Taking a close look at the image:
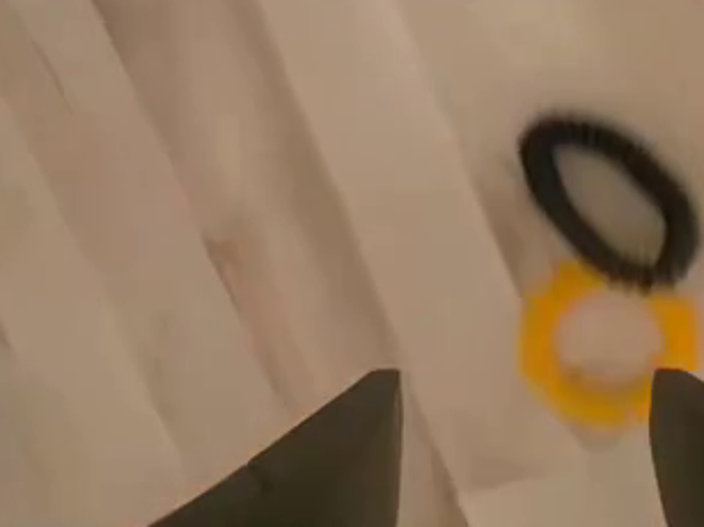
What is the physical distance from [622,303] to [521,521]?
3.23 inches

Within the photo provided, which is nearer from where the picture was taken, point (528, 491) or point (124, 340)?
point (528, 491)

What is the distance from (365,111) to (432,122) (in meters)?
0.02

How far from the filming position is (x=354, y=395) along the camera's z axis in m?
0.09

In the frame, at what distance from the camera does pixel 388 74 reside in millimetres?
223

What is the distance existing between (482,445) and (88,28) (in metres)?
0.18

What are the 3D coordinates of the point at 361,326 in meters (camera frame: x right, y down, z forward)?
(0.004, 0.021, 0.243)

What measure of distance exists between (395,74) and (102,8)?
0.10 meters

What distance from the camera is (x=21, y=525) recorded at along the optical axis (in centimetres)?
30.9

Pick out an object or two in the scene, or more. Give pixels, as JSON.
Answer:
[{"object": "orange ring", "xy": [606, 349]}, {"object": "black ring", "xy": [606, 200]}]

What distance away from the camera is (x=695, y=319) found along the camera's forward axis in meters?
0.21

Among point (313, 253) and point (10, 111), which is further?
point (10, 111)

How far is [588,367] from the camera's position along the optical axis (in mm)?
220

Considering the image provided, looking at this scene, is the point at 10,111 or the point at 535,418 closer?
the point at 535,418

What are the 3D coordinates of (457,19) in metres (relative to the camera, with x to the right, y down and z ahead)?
(0.031, -0.071, 0.213)

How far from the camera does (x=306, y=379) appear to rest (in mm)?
254

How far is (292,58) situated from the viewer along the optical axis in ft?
0.76

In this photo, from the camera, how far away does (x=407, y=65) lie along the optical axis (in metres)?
0.22
